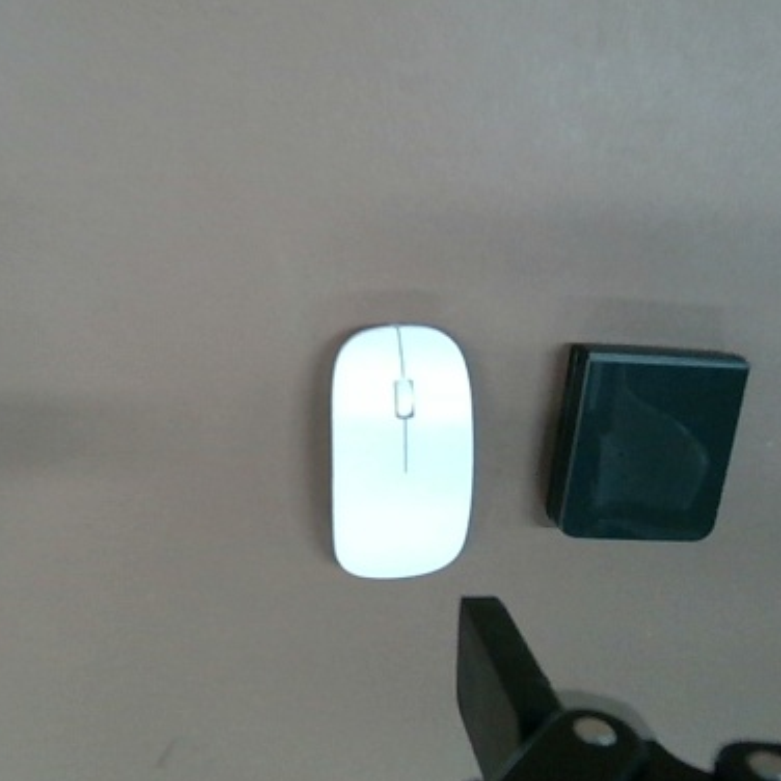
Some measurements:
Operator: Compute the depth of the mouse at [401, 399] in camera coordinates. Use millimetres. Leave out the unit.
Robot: 316
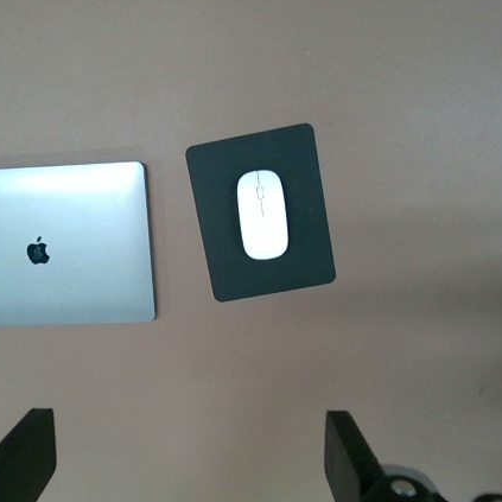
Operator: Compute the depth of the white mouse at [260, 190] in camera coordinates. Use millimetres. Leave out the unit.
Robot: 568
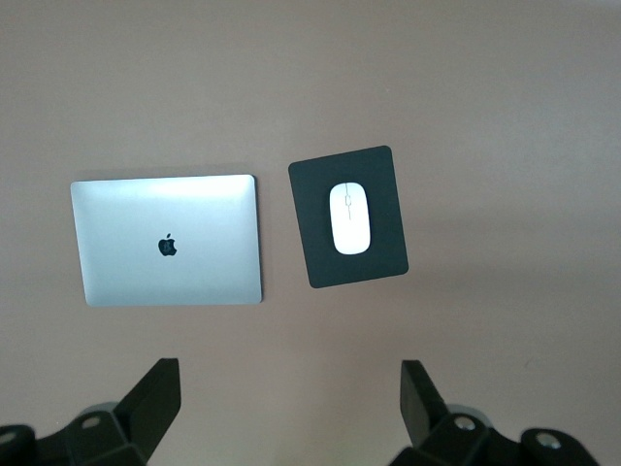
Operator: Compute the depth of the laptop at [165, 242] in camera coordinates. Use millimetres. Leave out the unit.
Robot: 616
